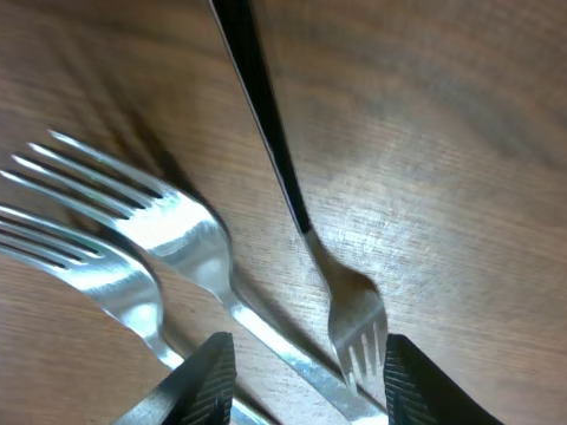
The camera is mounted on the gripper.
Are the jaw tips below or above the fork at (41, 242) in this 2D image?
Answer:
below
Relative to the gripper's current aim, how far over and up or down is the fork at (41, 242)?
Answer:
left 8.7 cm / up 1.0 cm
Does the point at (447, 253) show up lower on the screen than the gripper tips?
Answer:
no
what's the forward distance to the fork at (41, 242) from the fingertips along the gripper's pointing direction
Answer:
3.7 cm
